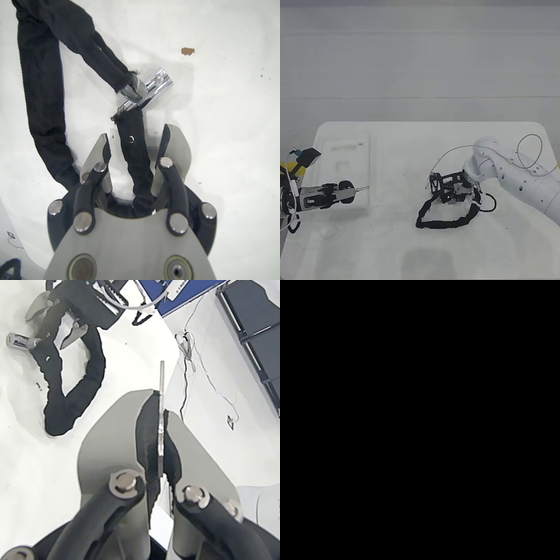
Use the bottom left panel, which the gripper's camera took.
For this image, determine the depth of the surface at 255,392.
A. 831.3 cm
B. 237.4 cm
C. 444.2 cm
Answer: C
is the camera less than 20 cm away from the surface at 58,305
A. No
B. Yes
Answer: A
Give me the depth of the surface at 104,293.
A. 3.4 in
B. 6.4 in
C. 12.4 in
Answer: C
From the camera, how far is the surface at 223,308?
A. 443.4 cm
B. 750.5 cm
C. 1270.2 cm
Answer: A
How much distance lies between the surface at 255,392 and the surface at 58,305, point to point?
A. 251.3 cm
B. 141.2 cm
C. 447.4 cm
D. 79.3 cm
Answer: C
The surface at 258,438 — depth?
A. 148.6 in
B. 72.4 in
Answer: A
